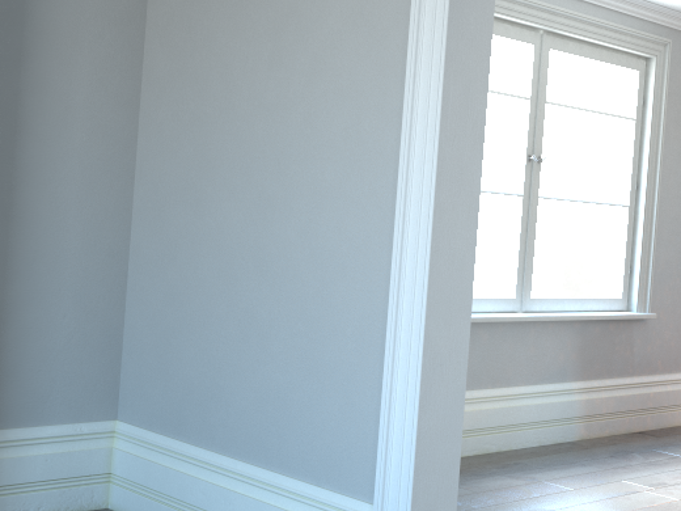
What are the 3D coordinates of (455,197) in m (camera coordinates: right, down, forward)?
(0.36, -0.19, 3.69)

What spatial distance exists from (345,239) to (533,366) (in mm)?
3233

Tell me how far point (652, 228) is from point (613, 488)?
2.25 meters

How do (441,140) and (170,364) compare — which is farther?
(170,364)

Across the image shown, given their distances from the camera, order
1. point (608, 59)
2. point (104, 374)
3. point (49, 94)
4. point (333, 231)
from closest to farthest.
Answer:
point (333, 231)
point (49, 94)
point (104, 374)
point (608, 59)

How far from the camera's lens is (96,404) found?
15.7ft

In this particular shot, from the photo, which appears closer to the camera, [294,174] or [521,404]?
[294,174]

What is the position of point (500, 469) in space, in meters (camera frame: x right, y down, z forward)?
(0.84, 1.12, 6.15)

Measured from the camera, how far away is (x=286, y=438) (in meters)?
4.10

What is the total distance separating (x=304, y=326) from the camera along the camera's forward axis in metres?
4.05

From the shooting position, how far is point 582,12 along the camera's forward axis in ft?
22.7

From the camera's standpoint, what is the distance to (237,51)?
4350 mm

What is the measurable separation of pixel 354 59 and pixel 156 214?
1.22 m

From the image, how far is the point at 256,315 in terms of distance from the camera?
4.23 meters

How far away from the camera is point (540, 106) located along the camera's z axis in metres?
6.76

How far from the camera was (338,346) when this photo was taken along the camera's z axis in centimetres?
392

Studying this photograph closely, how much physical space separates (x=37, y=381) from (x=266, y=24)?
1.67m

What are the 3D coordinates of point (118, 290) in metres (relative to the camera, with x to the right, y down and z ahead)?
(-0.92, 0.14, 4.80)

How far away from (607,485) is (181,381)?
8.31 ft

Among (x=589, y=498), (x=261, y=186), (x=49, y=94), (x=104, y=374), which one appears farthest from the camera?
(x=589, y=498)

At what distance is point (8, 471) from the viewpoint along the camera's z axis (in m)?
4.47

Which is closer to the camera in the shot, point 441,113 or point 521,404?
point 441,113

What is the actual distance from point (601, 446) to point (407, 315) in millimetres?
3751
